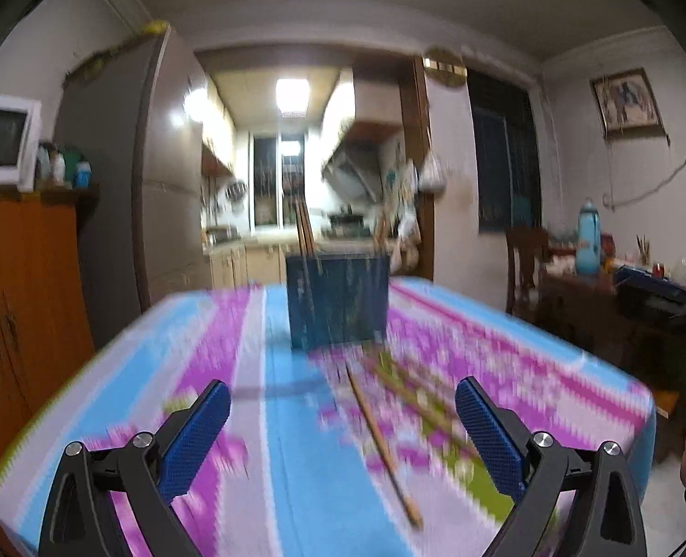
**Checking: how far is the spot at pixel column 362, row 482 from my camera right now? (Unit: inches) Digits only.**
6.6

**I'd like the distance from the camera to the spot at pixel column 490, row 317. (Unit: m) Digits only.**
0.525

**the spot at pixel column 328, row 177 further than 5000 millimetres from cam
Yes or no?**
No.

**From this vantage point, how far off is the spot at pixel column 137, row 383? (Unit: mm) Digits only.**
278

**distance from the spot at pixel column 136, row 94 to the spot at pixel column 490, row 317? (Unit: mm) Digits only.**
1301

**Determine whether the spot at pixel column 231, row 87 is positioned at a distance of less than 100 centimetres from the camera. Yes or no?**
No.

